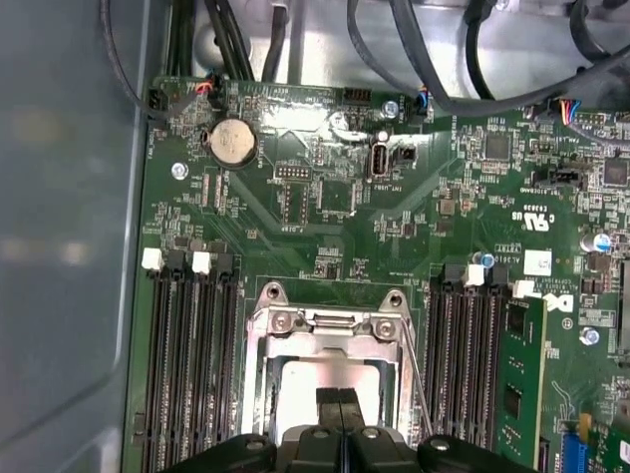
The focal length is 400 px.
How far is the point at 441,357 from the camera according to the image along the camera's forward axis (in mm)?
178

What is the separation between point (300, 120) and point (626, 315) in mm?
176

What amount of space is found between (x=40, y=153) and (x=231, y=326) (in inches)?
3.91

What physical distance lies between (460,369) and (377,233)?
0.236 feet

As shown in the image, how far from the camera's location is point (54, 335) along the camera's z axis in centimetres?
12.6

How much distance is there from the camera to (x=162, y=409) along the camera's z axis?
0.571ft

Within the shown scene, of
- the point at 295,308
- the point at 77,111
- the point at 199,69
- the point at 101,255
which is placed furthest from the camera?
the point at 199,69

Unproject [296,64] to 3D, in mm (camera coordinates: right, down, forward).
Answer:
(-9, -86, 198)

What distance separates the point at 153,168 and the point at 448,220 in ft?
0.451

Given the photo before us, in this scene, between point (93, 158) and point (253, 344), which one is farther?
point (253, 344)

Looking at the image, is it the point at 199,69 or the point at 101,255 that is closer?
the point at 101,255

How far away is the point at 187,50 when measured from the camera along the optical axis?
19.7cm

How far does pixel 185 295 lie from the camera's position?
17.5 cm

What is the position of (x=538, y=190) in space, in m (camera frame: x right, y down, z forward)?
(0.105, -0.022, 0.185)

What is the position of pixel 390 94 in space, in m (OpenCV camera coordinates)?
(0.035, -0.066, 0.184)

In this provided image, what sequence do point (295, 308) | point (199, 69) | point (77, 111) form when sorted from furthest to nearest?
point (199, 69) → point (295, 308) → point (77, 111)

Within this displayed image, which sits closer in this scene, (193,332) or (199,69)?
(193,332)

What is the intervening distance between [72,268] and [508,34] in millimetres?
225

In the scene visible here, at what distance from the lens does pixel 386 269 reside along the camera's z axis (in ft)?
0.596

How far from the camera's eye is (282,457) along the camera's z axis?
0.101 m

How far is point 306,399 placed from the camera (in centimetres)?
17.0

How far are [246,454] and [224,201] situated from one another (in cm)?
11.2

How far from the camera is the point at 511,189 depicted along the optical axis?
185 millimetres
